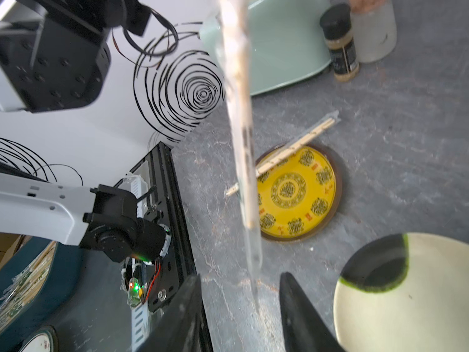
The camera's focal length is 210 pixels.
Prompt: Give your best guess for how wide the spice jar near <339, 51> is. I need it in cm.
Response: 3.9

